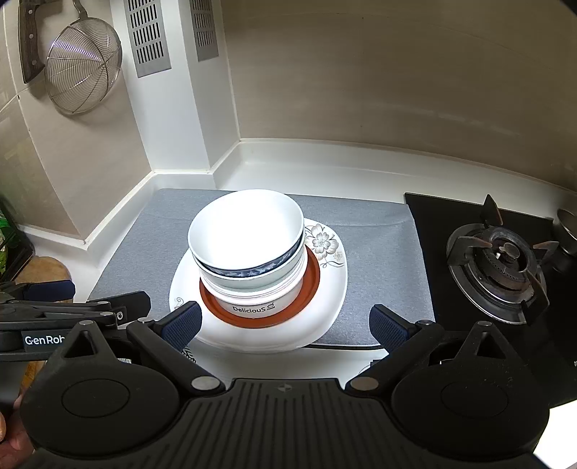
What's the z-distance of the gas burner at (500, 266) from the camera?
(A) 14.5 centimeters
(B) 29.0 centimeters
(B) 29.0 centimeters
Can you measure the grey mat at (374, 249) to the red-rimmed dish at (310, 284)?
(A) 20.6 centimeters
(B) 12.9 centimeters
(B) 12.9 centimeters
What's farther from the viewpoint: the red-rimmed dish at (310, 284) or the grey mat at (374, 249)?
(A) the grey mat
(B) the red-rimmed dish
(A) the grey mat
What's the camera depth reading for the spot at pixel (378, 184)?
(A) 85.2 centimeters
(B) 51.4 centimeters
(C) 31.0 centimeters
(B) 51.4 centimeters
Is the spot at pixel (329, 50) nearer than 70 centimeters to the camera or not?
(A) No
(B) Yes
(B) Yes
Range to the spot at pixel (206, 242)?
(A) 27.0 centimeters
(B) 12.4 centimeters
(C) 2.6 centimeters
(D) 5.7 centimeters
(A) 27.0 centimeters
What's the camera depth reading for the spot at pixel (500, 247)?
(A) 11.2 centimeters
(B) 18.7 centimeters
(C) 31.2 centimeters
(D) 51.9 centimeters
(C) 31.2 centimeters
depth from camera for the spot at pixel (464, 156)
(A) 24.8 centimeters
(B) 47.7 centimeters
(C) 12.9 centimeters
(B) 47.7 centimeters
